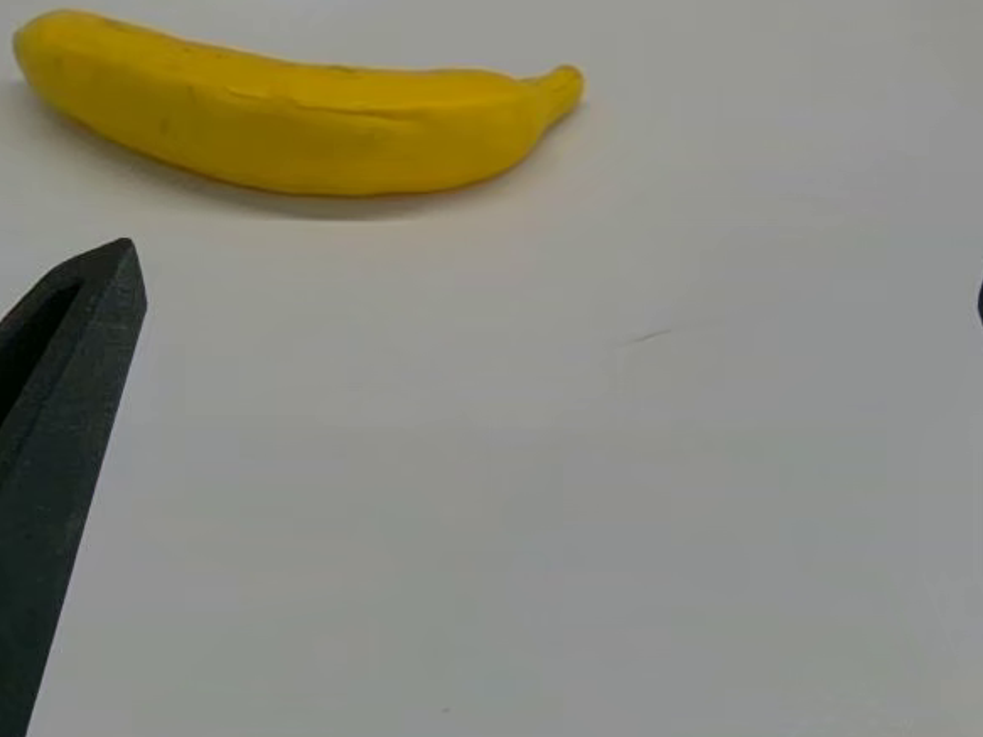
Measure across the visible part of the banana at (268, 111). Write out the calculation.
Physical size ≈ 17.7 cm
Edges: (31, 85), (535, 142)
Size in the image = √((535 − 31)² + (142 − 85)²) = 507 px
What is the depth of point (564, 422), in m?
0.29
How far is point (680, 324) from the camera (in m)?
0.32
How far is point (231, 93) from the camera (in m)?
0.34
